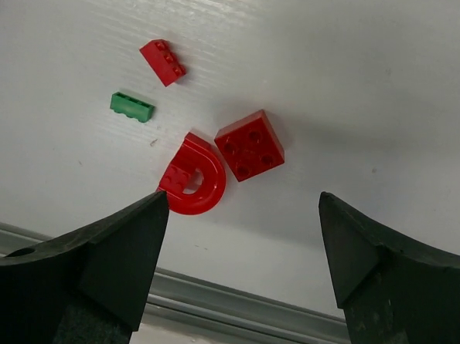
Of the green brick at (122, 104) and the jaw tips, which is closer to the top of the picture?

The green brick at (122, 104) is closer to the top edge than the jaw tips.

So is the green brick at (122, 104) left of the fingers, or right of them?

That's left.

